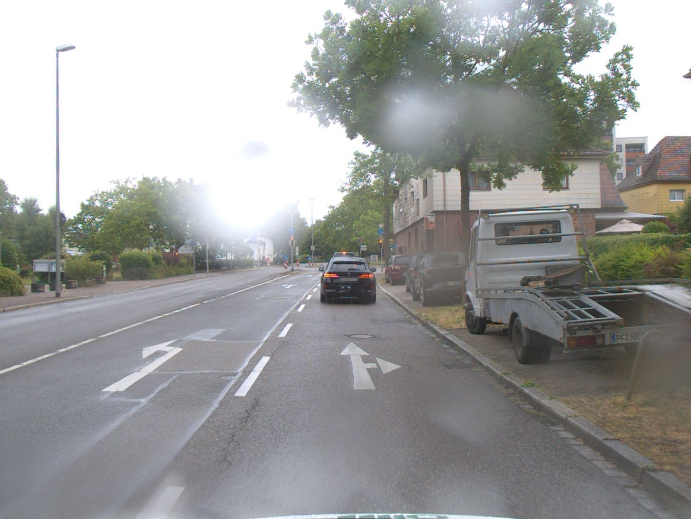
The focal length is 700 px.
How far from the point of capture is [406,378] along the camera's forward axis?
28.9 ft

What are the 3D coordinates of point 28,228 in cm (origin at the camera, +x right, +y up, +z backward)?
(-3288, 309, -7282)

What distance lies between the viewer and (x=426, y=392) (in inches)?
316

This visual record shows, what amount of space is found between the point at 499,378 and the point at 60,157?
26119 mm

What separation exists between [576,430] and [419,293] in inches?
671

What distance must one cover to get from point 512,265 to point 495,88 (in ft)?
13.6

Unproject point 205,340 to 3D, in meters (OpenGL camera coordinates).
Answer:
(-2.51, -1.38, -12.54)

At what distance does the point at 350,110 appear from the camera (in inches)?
690

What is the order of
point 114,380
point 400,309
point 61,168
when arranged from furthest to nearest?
point 61,168 > point 400,309 > point 114,380

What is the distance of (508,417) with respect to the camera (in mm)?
6691

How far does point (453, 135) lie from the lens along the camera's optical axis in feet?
61.0

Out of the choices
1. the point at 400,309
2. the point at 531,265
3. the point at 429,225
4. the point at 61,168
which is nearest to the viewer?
the point at 531,265

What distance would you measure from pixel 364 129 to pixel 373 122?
5.65 feet

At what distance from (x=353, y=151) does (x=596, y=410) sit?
34.1 metres

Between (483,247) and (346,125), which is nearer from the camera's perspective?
(483,247)

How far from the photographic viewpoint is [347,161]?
43.5 meters

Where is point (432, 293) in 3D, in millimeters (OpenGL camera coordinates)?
(2562, -944, -20402)

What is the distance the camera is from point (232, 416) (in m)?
6.65

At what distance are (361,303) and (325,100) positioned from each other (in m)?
7.89

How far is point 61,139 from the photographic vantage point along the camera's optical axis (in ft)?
99.1

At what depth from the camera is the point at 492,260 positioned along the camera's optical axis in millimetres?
12210

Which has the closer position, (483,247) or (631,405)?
(631,405)
